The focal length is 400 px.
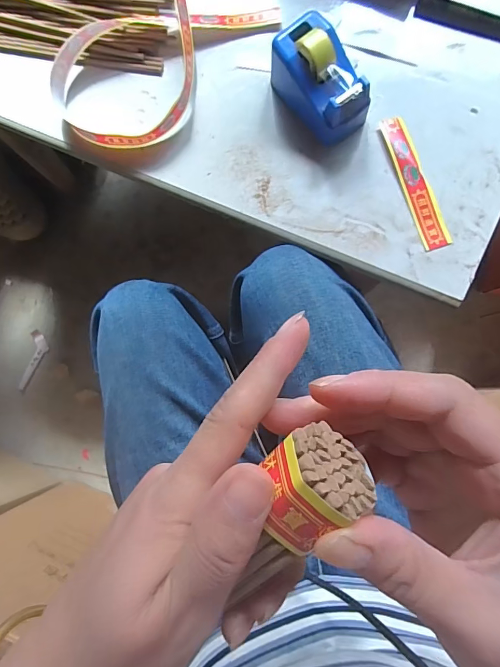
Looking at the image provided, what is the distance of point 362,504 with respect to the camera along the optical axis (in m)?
0.120

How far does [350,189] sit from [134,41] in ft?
0.926

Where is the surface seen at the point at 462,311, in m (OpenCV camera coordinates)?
(0.409, -0.041, 0.797)

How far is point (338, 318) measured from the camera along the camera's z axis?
37.2cm

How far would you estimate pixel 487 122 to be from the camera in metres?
0.400

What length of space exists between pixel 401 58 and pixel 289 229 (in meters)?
0.203

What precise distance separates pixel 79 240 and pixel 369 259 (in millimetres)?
697

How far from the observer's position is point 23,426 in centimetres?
84.9

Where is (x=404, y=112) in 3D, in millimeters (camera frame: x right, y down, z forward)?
(151, -216, 407)

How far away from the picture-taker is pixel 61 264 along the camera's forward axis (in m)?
0.867

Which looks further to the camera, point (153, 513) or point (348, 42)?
point (348, 42)

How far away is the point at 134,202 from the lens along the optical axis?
875 mm

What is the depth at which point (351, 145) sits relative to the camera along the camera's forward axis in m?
0.410

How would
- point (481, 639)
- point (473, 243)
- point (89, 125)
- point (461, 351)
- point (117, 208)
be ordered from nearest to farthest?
1. point (481, 639)
2. point (473, 243)
3. point (89, 125)
4. point (461, 351)
5. point (117, 208)

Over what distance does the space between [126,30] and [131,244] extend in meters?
0.473

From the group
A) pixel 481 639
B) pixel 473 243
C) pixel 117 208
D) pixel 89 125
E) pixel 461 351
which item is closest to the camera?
pixel 481 639

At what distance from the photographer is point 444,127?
15.86 inches

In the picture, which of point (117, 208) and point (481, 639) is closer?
point (481, 639)

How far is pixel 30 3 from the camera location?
1.426 feet

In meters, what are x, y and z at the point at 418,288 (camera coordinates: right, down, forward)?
(0.161, -0.043, 0.393)

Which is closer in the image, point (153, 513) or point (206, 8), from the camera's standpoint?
point (153, 513)

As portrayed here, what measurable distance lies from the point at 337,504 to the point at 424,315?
762 millimetres

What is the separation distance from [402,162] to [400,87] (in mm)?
77
